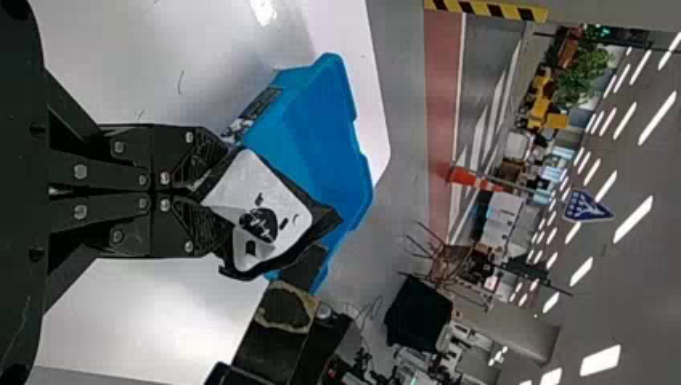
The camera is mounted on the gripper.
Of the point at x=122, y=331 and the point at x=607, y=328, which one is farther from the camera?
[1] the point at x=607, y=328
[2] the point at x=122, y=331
1
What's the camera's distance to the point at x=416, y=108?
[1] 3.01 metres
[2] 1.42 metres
1
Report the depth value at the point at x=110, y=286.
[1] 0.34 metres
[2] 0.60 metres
1
